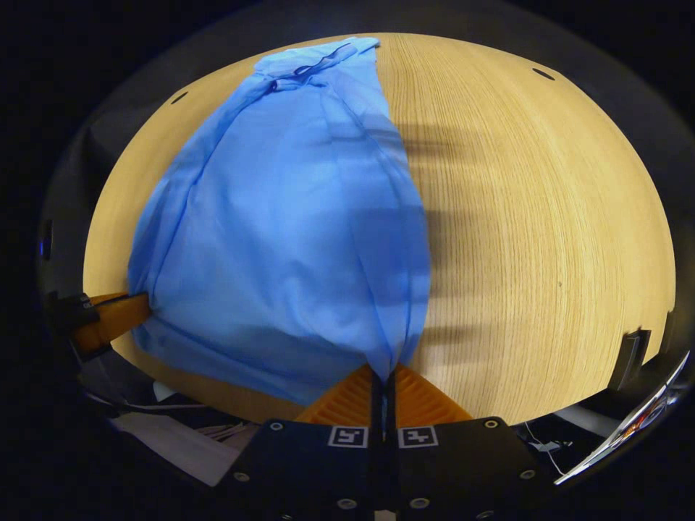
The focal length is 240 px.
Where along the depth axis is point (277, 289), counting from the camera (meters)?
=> Maybe 0.147 m.
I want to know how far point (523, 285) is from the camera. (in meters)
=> About 0.119 m from the camera.
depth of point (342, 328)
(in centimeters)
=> Depth: 13.2 cm.
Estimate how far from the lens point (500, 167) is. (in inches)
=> It's about 5.5 in away.
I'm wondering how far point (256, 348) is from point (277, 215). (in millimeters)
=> I get 106 mm.
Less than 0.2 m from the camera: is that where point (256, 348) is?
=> Yes.
